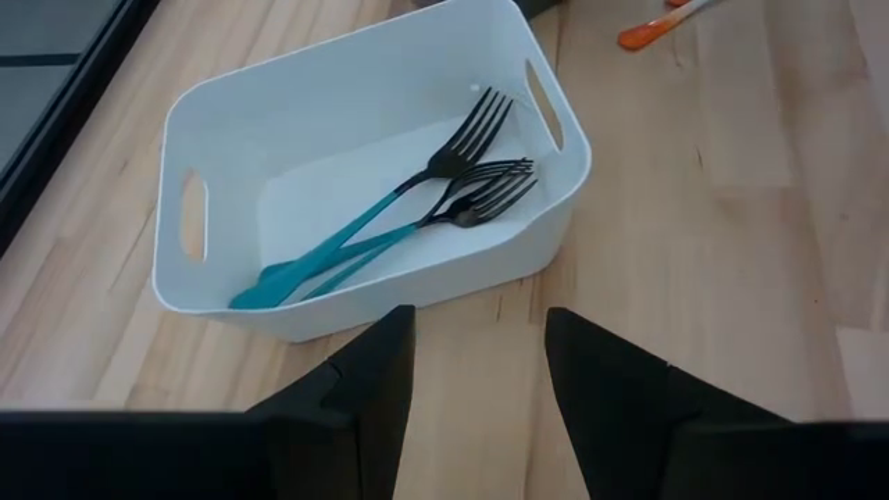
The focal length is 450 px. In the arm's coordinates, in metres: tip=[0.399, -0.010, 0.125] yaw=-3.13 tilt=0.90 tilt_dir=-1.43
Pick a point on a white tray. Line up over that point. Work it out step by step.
White tray: at (363, 182)
Going straight down, the gripper lands at: (513, 426)
Offset right in the picture ≈ -0.084 m
Offset up in the picture ≈ 0.151 m
Picture right, in the arm's axes = (cos(yaw), sin(yaw)) = (cos(-3.13), sin(-3.13)) = (-1.000, -0.012)
Picture up, in the arm's axes = (-sin(yaw), cos(yaw)) = (0.012, -1.000)
Move = offset right × picture right + offset up × picture up = -0.084 × (-1.000, -0.012) + 0.151 × (0.012, -1.000) = (0.086, -0.150) m
Target = tip + move = (0.399, -0.010) + (0.086, -0.150) = (0.485, -0.160) m
Length of the move = √(0.086² + (-0.150)²) = 0.173 m
Lined up before moving (within 0.02 m)? 0.173 ≥ 0.02, so no
